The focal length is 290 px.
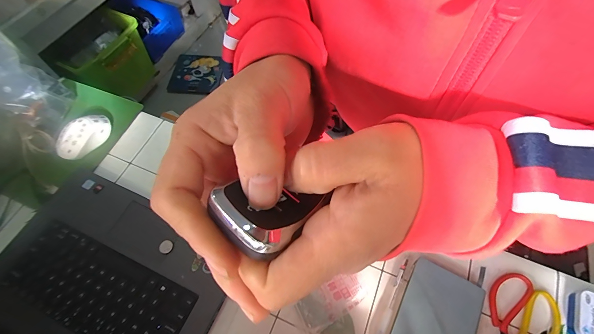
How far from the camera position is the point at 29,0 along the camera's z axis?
888 millimetres

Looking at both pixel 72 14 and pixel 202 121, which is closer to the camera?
pixel 202 121

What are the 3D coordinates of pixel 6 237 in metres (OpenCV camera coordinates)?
(-0.452, 0.109, 0.448)

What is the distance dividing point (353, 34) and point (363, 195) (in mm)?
113

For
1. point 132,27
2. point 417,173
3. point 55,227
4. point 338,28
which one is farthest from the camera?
point 132,27

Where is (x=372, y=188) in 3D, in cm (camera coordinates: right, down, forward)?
(2.8, 0.8, 10.9)

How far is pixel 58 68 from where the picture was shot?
3.408 ft

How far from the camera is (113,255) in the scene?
42.6 cm

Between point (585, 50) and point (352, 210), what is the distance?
0.12 meters

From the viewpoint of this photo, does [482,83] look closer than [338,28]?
Yes

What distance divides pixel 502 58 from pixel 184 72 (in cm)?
161.5

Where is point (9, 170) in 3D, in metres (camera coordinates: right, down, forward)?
(-0.490, 0.007, 0.492)

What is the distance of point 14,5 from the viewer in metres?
0.85

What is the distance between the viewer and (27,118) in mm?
500

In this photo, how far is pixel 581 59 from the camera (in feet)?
0.40

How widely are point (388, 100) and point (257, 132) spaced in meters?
0.11

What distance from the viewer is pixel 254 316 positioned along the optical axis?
0.11 meters

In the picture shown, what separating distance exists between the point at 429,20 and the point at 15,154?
661 millimetres

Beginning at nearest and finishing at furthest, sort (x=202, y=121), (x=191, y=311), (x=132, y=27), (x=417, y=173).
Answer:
1. (x=417, y=173)
2. (x=202, y=121)
3. (x=191, y=311)
4. (x=132, y=27)

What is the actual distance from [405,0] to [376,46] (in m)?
0.03

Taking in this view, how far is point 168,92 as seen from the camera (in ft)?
4.88

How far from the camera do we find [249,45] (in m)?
0.18

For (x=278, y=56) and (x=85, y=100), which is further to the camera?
(x=85, y=100)
